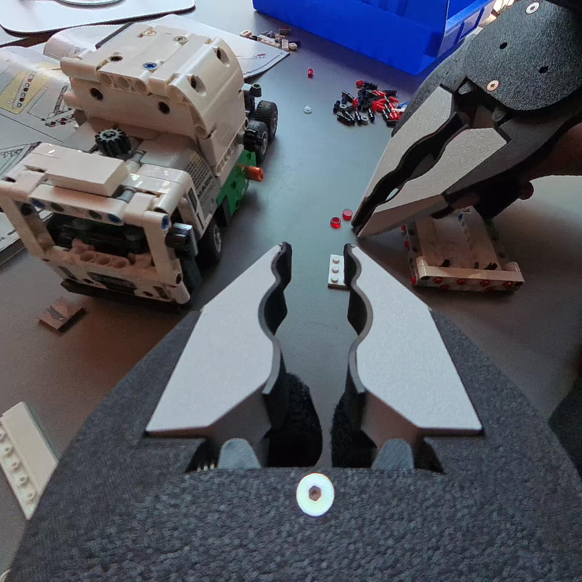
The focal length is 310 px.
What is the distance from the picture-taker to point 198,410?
70mm

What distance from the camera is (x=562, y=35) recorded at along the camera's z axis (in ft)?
0.443

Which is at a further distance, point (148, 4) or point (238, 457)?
point (148, 4)

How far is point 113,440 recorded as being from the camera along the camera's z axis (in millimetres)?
66

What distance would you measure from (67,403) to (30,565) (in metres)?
0.134

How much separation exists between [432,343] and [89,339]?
0.178 metres

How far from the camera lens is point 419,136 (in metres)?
0.186

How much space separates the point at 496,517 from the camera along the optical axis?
4.5cm

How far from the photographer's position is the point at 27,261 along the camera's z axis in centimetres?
20.6

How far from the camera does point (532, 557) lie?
41 mm

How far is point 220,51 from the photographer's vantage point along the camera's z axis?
162mm

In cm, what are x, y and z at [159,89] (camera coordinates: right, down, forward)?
(-5.7, -9.0, 14.0)

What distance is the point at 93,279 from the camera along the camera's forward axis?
17.0 centimetres

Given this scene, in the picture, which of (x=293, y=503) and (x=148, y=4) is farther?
(x=148, y=4)

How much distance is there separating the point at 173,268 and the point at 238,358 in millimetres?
84

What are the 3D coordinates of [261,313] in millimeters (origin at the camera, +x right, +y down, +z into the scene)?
(-8, 7, 96)

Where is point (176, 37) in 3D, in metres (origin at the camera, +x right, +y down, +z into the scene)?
(-0.058, -0.131, 0.160)

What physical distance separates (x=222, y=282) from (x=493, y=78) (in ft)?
0.645

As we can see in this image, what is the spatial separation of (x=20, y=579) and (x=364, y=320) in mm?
86

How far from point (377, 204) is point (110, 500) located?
0.207 meters
